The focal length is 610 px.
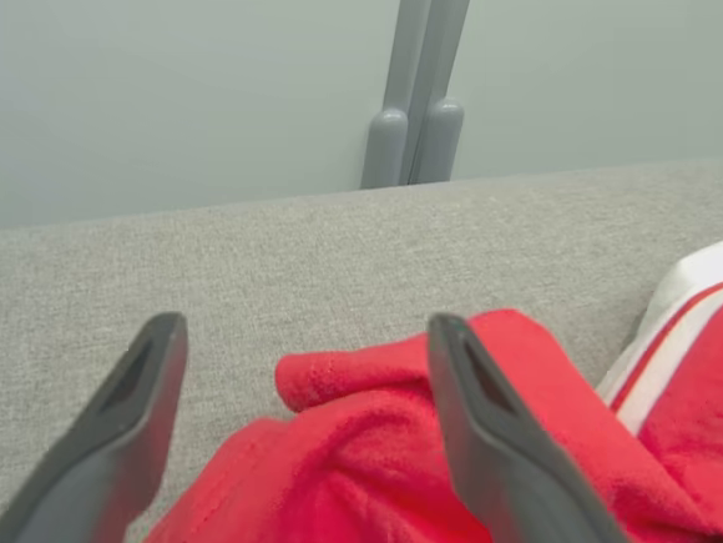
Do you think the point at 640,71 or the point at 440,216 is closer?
the point at 440,216

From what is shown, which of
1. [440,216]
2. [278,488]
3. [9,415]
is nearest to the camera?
[278,488]

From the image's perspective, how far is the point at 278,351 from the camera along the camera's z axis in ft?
0.713

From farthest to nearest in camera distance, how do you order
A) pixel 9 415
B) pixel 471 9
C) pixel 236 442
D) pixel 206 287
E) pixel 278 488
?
pixel 471 9
pixel 206 287
pixel 9 415
pixel 236 442
pixel 278 488

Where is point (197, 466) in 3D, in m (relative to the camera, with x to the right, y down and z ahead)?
(-0.049, 0.059, 0.177)

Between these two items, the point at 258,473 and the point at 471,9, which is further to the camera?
the point at 471,9

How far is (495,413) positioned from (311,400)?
0.273 ft

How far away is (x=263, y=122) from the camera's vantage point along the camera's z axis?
0.576 meters

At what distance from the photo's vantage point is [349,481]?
0.142 m

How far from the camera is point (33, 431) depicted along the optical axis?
0.178 meters

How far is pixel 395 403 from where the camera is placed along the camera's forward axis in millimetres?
146

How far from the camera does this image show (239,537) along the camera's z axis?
0.412 ft

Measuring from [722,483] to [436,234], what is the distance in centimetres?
15.9

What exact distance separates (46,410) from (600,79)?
25.74 inches

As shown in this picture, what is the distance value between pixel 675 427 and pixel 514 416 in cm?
10.9

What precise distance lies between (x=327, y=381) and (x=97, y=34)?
0.432 m

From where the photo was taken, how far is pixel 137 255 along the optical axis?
0.253m

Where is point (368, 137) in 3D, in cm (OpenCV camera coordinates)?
(0.6, -13.5, 62.9)

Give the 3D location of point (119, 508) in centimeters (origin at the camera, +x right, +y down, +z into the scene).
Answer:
(-3.1, 3.0, 7.3)

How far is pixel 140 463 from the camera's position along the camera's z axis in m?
0.078

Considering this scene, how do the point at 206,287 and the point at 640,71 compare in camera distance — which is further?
the point at 640,71

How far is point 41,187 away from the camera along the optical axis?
1.773 ft
